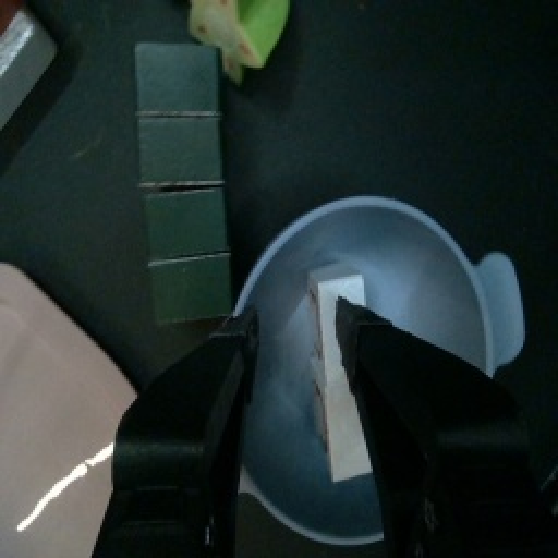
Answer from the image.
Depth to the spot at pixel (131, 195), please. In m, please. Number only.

0.209

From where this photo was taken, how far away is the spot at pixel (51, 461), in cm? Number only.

21.3

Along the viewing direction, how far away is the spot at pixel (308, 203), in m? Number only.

0.226

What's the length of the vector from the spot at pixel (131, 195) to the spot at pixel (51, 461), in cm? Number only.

13.5

